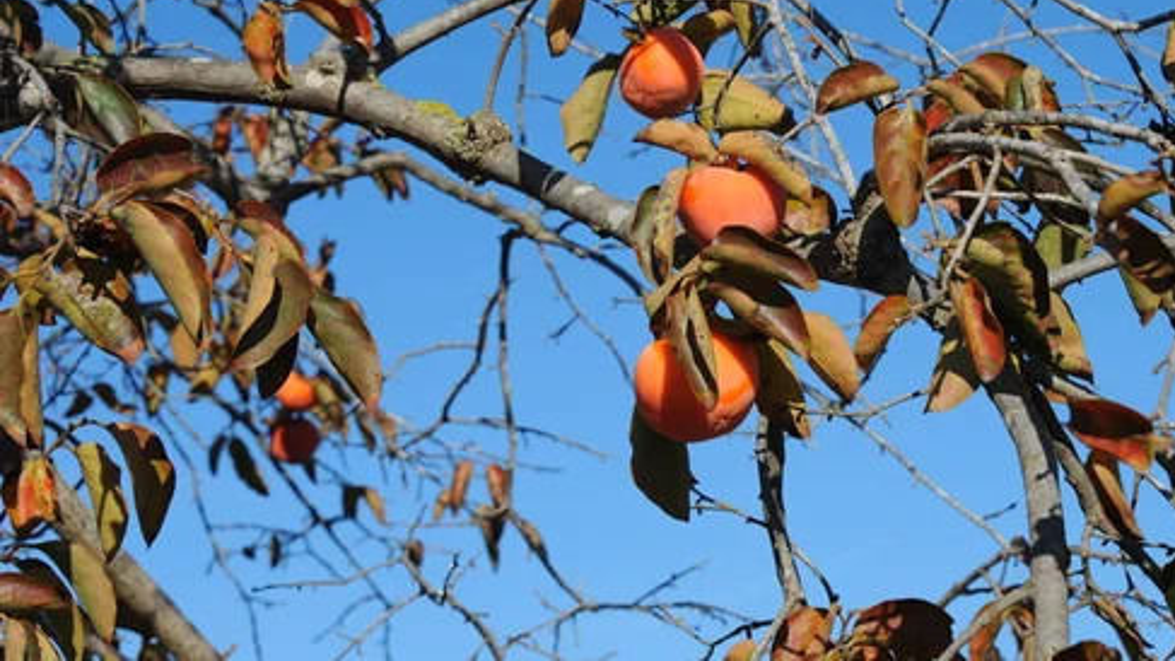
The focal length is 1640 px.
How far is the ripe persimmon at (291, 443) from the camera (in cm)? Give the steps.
Edge pixels: (268, 441), (321, 441)
Physical span: about 12.2 cm
Span in the image = 321 - 268 = 53 px
Depth = focal length * physical span / span in the image = 1640 * 12.2 / 53 = 377.5 cm
